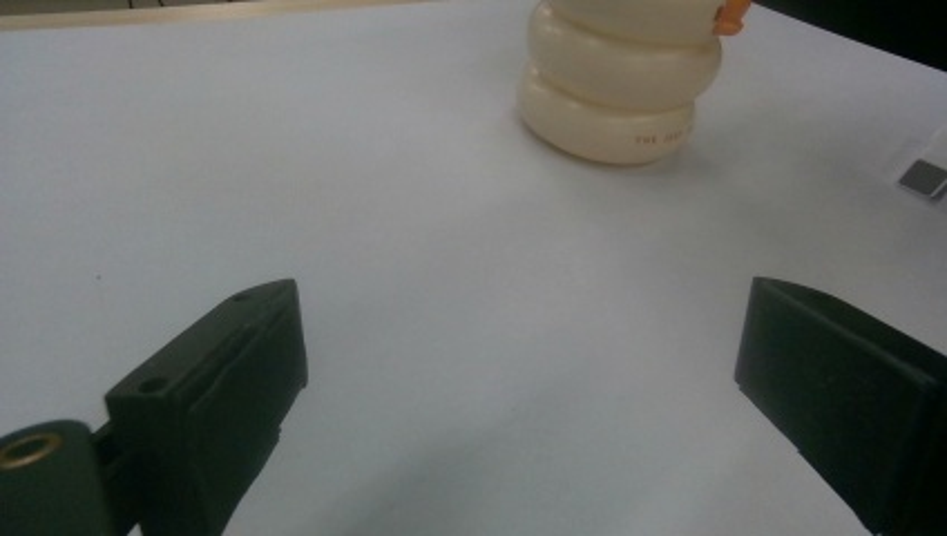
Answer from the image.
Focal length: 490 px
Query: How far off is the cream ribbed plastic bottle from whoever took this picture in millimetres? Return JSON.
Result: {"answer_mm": 230}
